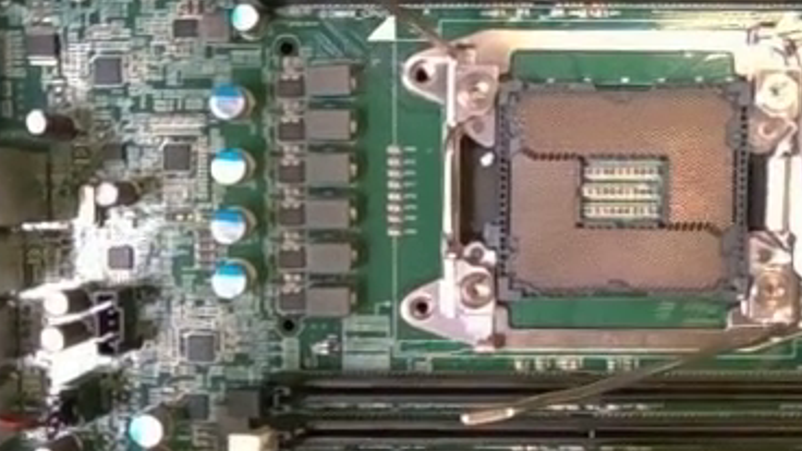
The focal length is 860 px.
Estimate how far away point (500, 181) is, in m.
0.202
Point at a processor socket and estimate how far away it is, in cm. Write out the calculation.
Pixel: (630, 210)
Edge pixels: (625, 31), (625, 347)
Size in the image = 347 - 31 = 316 px
Real size ≈ 7.5 cm
Depth = focal length * real size / size in the image = 860 * 7.5 / 316 = 20.4 cm
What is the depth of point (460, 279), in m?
0.201
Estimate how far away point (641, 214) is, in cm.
20.4
